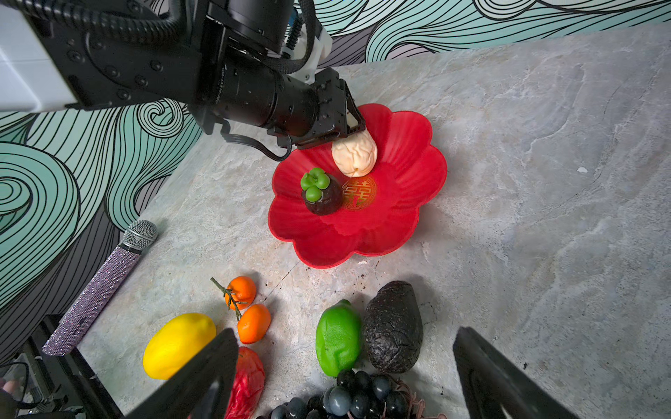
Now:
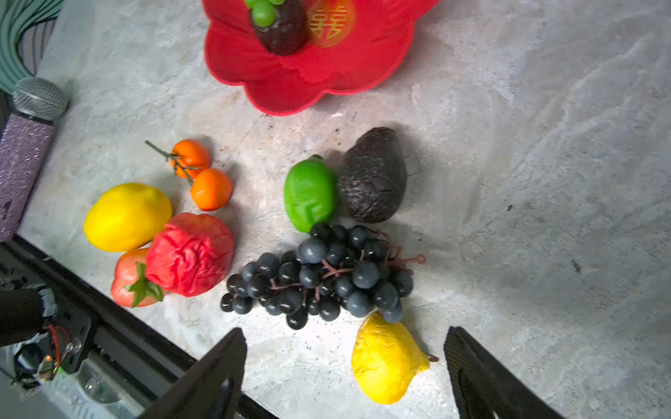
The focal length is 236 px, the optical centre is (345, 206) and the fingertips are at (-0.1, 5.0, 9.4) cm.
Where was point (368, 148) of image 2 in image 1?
[388, 302]
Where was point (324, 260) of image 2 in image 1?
[349, 412]
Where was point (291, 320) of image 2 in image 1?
out of view
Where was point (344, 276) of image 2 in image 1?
out of view
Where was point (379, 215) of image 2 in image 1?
[399, 367]
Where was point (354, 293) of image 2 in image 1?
out of view
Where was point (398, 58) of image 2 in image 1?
[412, 227]
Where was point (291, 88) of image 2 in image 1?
[327, 240]
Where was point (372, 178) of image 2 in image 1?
[392, 332]
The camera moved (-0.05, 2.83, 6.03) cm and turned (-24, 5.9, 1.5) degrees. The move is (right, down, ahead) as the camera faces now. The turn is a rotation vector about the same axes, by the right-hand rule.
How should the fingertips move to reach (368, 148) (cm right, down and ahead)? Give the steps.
In image 1: (388, 302)
Lens distortion: small, but non-square pixels can throw off triangulation
Estimated depth ≈ 18.5 cm
Right of the camera ≈ 1.9 cm
Down from the camera ≈ -4.2 cm
From the fingertips = (right, down, depth) - fingertips = (1.9, -4.2, 18.5) - (-0.1, 5.0, 9.4) = (2.0, -9.2, 9.1) cm
Between the fingers? no
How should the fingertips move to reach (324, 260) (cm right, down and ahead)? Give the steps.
In image 1: (349, 412)
Lens distortion: small, but non-square pixels can throw off triangulation
Estimated depth ≈ 18.8 cm
Right of the camera ≈ -1.7 cm
Down from the camera ≈ 4.0 cm
From the fingertips = (right, down, depth) - fingertips = (-1.7, 4.0, 18.8) - (-0.1, 5.0, 9.4) = (-1.6, -1.0, 9.4) cm
Between the fingers? no
